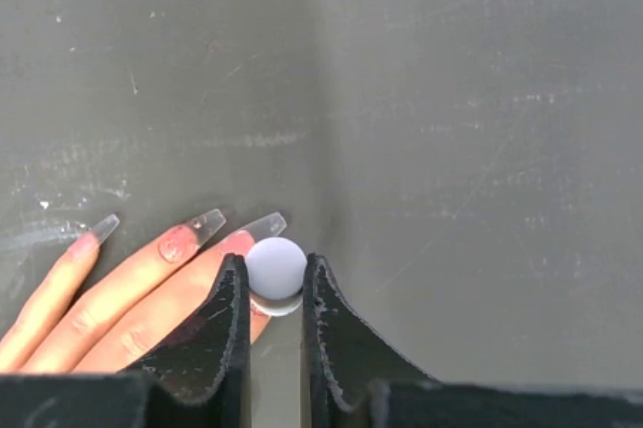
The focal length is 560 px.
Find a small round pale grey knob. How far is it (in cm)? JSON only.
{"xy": [276, 260], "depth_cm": 13.0}
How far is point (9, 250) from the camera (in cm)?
19.9
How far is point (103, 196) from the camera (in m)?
0.19
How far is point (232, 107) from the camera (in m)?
0.18
